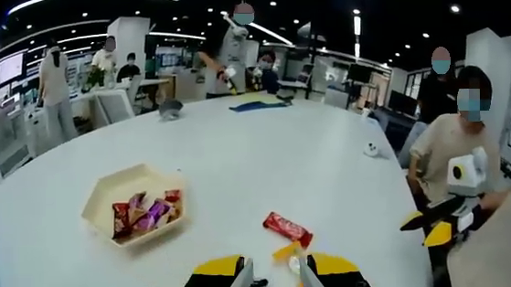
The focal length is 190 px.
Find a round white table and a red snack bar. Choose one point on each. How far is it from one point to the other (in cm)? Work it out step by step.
Round white table: pixel (276, 150), depth ≈ 60.4 cm
Red snack bar: pixel (288, 228), depth ≈ 30.1 cm
Offset in the image plane ≈ 15.0 cm
Depth offset = 60.4 - 30.1 = 30.3 cm
Total distance = √(offset in the image plane² + depth offset²) = √(15.0² + 30.3²) = 33.8 cm
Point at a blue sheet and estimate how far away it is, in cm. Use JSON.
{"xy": [258, 105], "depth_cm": 112.9}
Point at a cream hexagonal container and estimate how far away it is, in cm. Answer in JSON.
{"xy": [121, 183], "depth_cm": 31.0}
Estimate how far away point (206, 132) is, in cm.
66.6
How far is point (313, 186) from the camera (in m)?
0.450
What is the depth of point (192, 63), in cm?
444.6
